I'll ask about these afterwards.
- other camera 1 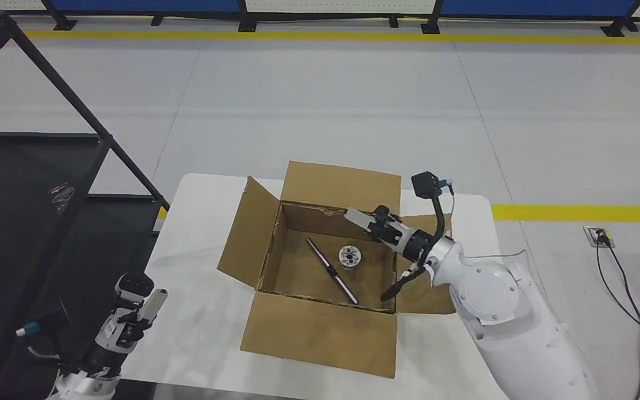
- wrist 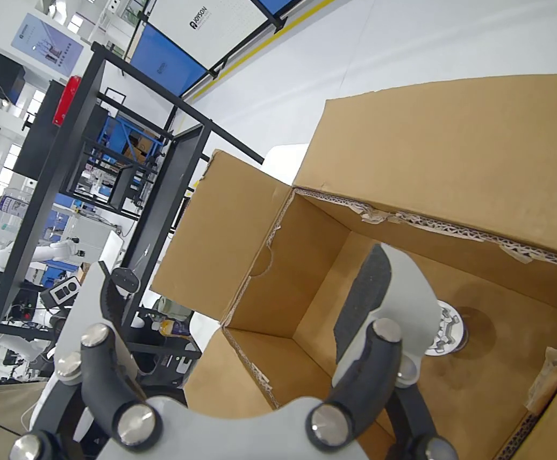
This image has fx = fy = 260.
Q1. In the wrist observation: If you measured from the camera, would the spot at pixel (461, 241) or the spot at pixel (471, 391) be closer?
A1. The spot at pixel (461, 241)

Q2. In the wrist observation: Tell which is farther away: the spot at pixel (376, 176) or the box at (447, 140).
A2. The spot at pixel (376, 176)

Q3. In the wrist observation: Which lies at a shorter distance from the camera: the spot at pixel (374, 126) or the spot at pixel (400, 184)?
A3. The spot at pixel (400, 184)

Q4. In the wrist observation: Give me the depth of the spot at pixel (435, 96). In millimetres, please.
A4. ~256mm

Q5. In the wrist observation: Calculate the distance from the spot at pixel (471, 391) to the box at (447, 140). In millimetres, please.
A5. ~258mm

